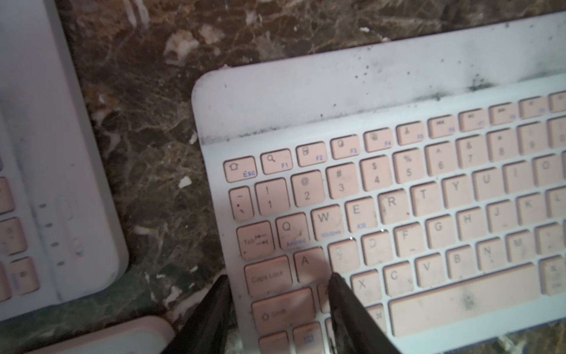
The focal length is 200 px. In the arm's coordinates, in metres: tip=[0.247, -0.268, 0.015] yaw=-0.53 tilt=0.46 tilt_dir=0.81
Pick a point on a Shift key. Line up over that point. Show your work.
Shift key: pixel (287, 310)
Where the gripper would land: (279, 284)
Gap right in the image ≈ 0.004 m
Gap up in the image ≈ -0.008 m
Image right, in the arm's axes = (cos(yaw), sin(yaw)) = (cos(-0.53), sin(-0.53)) = (0.863, -0.506)
Image up, in the arm's axes = (-sin(yaw), cos(yaw)) = (0.506, 0.863)
Move = gap right * image right + gap up * image up = 0.004 * (0.863, -0.506) + (-0.008) * (0.506, 0.863) = (-0.001, -0.009) m
Target = tip + move = (0.247, -0.268) + (-0.001, -0.009) = (0.246, -0.277) m
Length of the move = sqrt((-0.001)^2 + (-0.009)^2) = 0.009 m
Lined up already (within 0.02 m)? 0.009 < 0.02, so yes
